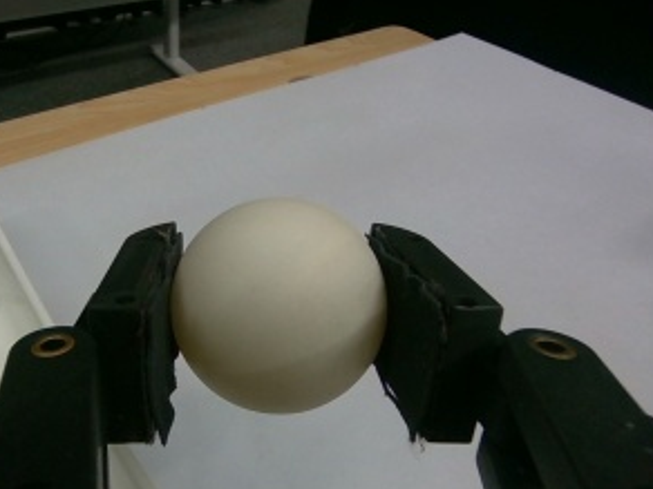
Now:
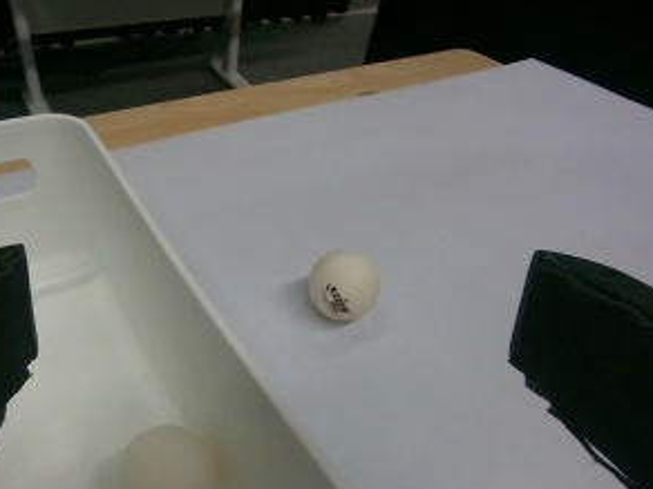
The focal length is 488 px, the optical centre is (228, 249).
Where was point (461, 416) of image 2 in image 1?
[392, 430]
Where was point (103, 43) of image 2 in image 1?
[38, 34]
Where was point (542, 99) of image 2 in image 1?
[472, 75]
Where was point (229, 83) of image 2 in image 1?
[172, 69]
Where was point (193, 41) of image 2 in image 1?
[132, 26]
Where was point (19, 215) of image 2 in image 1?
out of view
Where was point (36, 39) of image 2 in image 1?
out of view
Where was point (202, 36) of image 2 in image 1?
[141, 21]
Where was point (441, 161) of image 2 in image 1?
[371, 149]
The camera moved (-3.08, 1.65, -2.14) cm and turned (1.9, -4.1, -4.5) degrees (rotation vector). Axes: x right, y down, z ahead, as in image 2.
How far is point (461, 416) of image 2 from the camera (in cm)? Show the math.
In image 1: (392, 430)
Lens distortion: small
Without the rotation = (392, 430) rotated by (-1.9, 4.1, 4.5) degrees = (418, 468)
Disparity in y = 468 - 416 = 52 px
Pixels from centre = 468 - 249 = 219 px
Depth = (focal length * move down - pixels from centre * move ahead) / disparity = (488 * 1.65 - 219 * (-2.14)) / 52 = (805.2 - (-468.66)) / 52 = 1273.86 / 52 = 24.5 cm
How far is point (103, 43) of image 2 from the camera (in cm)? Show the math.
In image 1: (38, 34)
Lens distortion: small
Without the rotation = (38, 34) rotated by (-1.9, 4.1, 4.5) degrees = (95, 45)
Disparity in x = 95 - 103 = -8 px, too small to triangulate
Depth ≈ 213.8 cm
